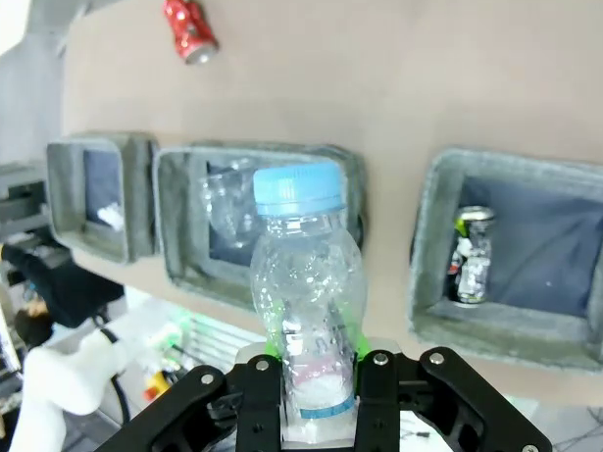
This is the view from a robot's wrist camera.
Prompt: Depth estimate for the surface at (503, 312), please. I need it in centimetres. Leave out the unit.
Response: 39.2

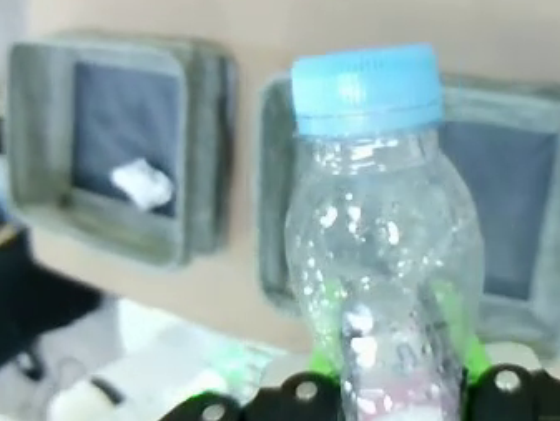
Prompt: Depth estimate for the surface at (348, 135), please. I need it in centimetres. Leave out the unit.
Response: 10.8

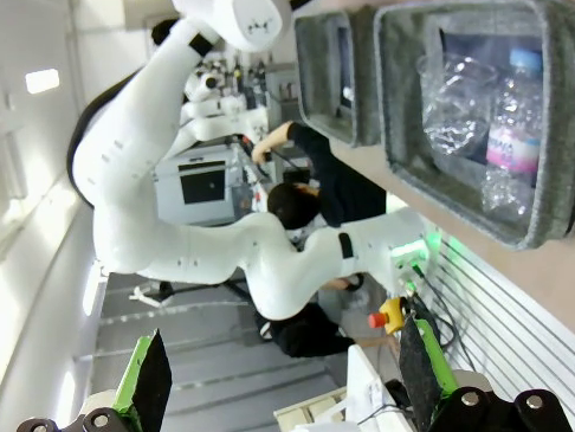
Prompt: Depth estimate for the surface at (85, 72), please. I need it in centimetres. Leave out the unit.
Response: 497.1

